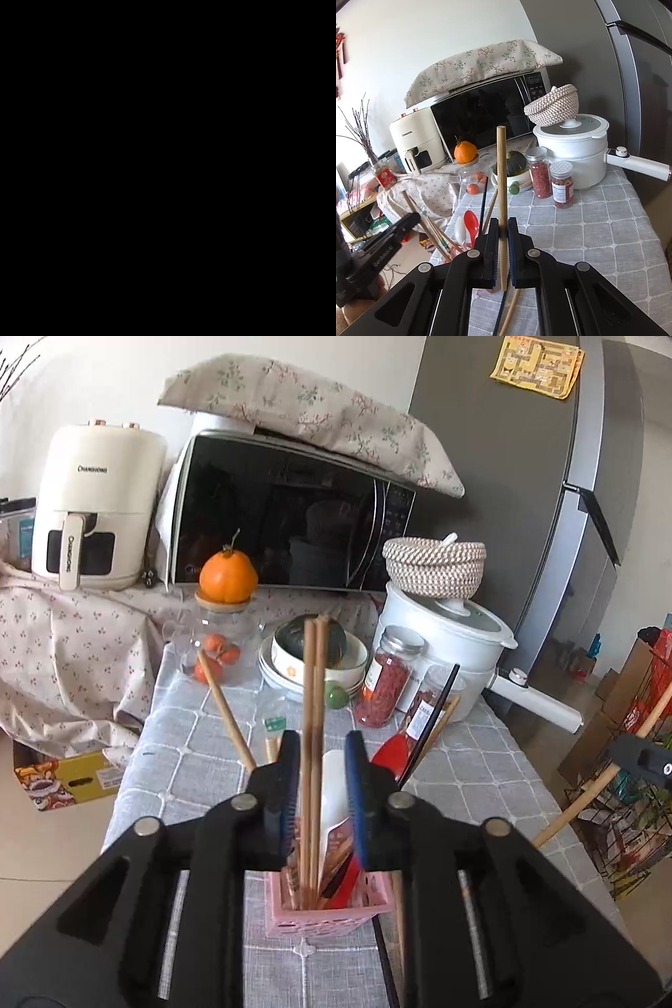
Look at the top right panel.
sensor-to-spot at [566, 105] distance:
37.3 cm
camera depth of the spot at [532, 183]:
49.2 cm
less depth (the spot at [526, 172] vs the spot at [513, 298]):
The spot at [513, 298]
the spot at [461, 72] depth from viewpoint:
47.1 cm
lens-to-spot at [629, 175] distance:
46.6 cm
